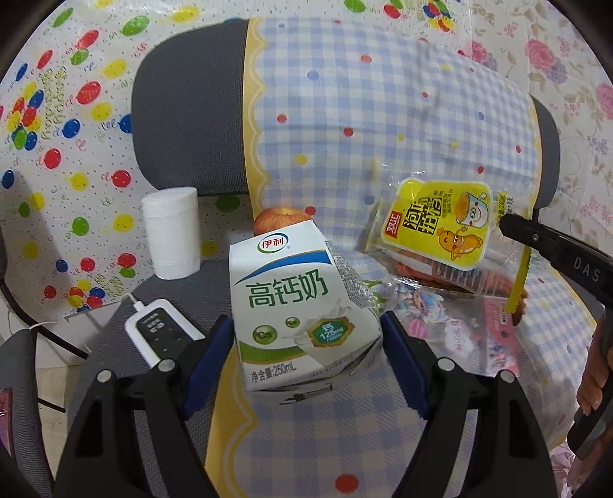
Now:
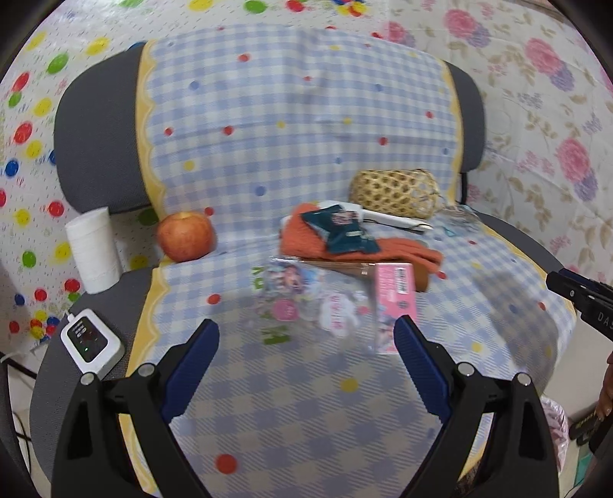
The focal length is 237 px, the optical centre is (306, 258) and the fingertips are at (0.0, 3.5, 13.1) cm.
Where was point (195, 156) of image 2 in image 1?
[309, 151]
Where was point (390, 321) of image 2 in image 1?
[497, 347]
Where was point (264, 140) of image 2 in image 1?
[383, 150]
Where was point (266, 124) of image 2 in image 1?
[386, 133]
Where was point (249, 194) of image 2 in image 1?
[357, 201]
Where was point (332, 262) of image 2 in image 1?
[442, 288]
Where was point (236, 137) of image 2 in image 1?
[355, 141]
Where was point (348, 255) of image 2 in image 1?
[458, 282]
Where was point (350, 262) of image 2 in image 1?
[458, 290]
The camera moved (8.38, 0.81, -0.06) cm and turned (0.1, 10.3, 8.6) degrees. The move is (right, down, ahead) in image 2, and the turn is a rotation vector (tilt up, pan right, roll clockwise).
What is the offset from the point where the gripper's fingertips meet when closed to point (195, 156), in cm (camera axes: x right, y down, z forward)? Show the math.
In image 1: (309, 151)
Lens distortion: too large to triangulate
Depth: about 27.2 cm
Right of the camera: about -14.8 cm
Down from the camera: about -13.7 cm
Offset = (right, down, depth) - fingertips = (-14.8, -13.7, 27.2) - (0.0, 3.5, 13.1) = (-14.8, -17.2, 14.1) cm
Would the fingertips close on that exact spot? no
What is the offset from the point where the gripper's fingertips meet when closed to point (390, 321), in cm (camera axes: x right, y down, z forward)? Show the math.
In image 1: (497, 347)
Lens distortion: too large to triangulate
Depth: about 18.3 cm
Right of the camera: about 7.0 cm
Down from the camera: about 5.2 cm
Offset = (right, down, depth) - fingertips = (7.0, 5.2, 18.3) - (0.0, 3.5, 13.1) = (7.0, 1.7, 5.2) cm
Would the fingertips close on that exact spot? no
